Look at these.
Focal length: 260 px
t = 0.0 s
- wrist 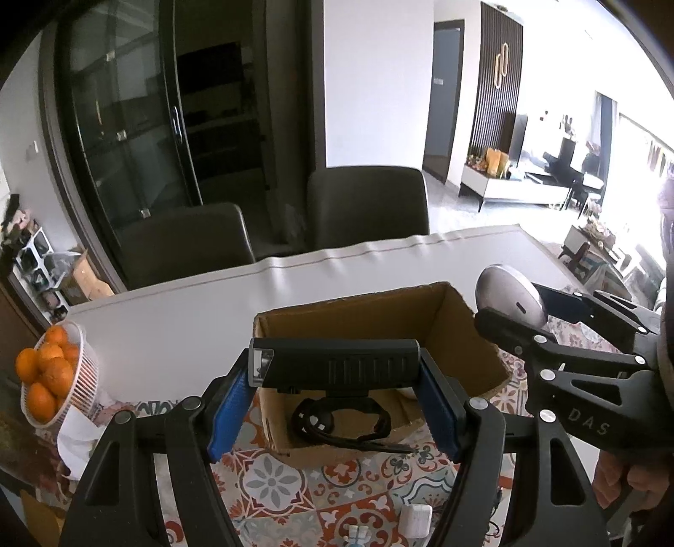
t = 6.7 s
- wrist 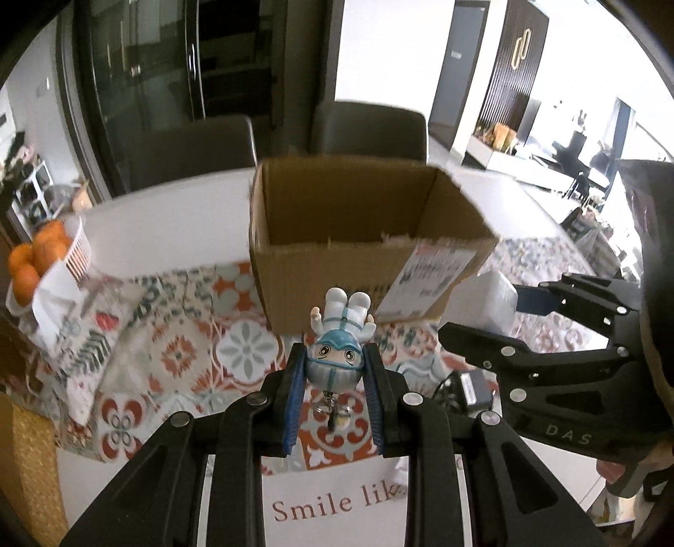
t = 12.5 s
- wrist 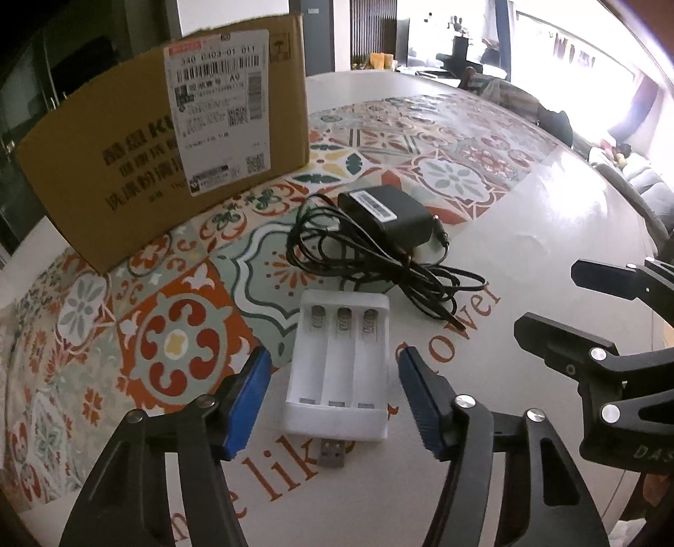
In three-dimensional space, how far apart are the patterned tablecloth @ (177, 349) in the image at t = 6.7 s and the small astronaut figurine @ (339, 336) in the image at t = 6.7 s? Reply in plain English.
About 27.2cm apart.
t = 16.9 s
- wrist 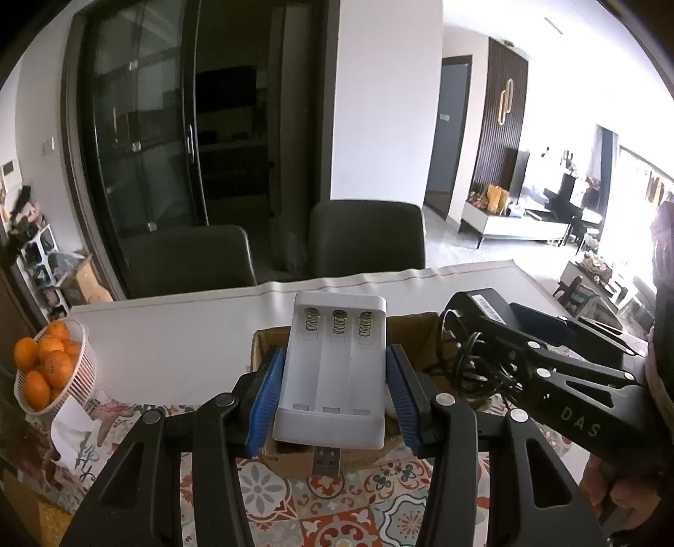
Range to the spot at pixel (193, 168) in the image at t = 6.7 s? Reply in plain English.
Estimated at 53.7cm.
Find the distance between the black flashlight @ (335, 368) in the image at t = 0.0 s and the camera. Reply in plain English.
The depth is 9.7cm.
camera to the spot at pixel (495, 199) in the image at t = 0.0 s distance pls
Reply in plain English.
Roughly 219.4cm from the viewpoint.
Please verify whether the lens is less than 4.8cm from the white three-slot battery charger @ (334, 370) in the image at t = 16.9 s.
No.
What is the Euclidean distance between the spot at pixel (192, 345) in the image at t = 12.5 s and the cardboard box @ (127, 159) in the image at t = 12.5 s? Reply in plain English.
Roughly 14.0cm in a straight line.
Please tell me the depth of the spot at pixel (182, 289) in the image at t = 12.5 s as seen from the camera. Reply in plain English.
It's about 15.8cm away.
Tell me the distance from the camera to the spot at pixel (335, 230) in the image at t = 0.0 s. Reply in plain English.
Around 75.1cm.
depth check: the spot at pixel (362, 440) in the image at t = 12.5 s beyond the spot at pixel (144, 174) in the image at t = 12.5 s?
No.
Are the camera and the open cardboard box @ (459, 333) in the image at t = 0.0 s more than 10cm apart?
Yes.
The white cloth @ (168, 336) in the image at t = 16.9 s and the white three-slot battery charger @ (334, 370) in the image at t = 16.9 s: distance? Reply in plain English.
They're about 48.7cm apart.
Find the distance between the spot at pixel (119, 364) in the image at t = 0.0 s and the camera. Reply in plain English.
It's 36.0cm away.
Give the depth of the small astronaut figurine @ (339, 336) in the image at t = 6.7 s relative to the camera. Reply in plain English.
Around 11.1cm.
